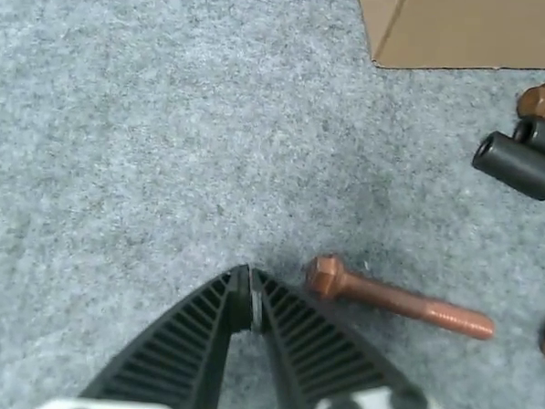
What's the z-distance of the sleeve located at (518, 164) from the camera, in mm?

179 millimetres or so.

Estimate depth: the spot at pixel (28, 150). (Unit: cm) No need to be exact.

I'd say 17 centimetres.

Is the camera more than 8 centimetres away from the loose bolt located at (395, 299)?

Yes.

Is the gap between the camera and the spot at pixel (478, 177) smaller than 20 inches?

Yes.

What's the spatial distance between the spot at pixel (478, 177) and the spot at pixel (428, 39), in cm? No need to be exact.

7 centimetres

